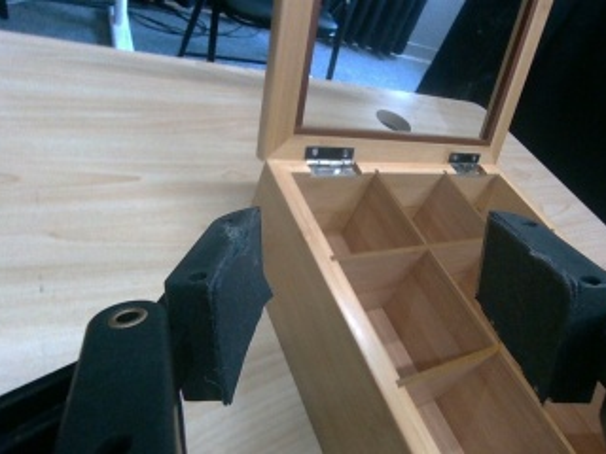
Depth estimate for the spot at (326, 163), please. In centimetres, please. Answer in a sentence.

Seen from the camera, the spot at (326, 163) lies at a depth of 27.3 centimetres.

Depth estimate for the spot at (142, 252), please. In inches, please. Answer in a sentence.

The estimated depth of the spot at (142, 252) from the camera is 10.7 inches.

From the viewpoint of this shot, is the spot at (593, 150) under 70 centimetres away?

nope

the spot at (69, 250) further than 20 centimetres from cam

yep

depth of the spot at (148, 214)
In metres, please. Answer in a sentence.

The range from the camera to the spot at (148, 214) is 0.293 metres.

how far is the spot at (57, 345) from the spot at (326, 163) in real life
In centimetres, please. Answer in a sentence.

Going straight from the spot at (326, 163) to the spot at (57, 345) covers 18.2 centimetres.

